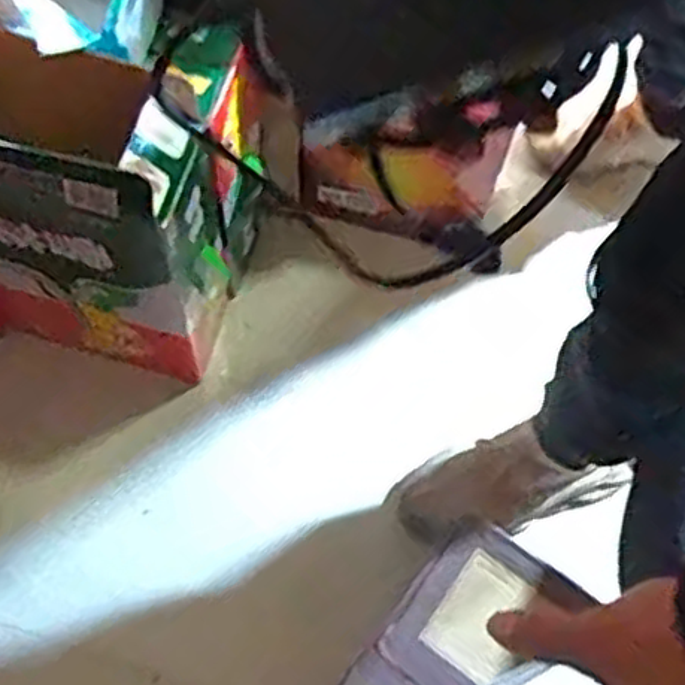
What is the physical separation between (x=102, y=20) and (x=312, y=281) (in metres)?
0.497

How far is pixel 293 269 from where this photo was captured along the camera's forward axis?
1227mm

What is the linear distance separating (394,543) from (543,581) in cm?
33.9

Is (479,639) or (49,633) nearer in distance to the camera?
(479,639)

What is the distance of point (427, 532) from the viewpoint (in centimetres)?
111.0

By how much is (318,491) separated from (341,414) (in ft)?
0.337

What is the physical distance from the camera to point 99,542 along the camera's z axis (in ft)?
3.619

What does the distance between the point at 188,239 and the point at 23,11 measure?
0.261m

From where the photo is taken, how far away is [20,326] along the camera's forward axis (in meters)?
1.128

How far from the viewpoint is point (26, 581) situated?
1067mm

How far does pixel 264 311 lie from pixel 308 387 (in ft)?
0.381

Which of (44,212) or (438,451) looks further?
(438,451)

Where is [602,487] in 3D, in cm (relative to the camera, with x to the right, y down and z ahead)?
(30.4, 16.9, 112.0)

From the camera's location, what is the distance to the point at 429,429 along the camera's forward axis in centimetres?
117.3

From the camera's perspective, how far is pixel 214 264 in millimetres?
1043

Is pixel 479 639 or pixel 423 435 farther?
pixel 423 435

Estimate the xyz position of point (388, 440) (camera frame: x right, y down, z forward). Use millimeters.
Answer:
(57, 123, 1173)

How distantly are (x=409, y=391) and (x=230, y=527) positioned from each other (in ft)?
0.923

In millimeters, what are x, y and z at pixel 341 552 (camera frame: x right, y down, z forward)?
(-3, 255, 1139)

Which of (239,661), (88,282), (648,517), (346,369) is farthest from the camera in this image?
(346,369)

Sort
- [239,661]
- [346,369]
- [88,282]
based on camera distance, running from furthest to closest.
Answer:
[346,369]
[239,661]
[88,282]

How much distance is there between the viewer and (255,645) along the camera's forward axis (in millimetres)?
1095

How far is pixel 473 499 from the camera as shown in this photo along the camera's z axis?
1.110 meters
